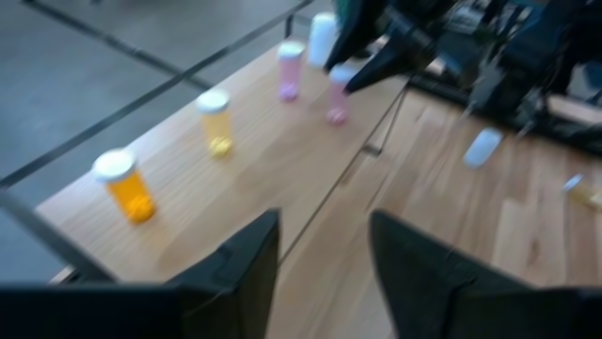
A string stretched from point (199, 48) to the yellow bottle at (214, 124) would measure 2268 mm.
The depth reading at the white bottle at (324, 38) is 395 mm.
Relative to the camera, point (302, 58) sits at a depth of 431 mm.
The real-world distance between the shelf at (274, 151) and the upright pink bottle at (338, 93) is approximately 109 mm.
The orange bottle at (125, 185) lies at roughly 212 mm from the camera.
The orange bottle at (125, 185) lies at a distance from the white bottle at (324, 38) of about 300 mm.
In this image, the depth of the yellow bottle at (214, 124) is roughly 272 mm.
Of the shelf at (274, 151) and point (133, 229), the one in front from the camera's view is point (133, 229).
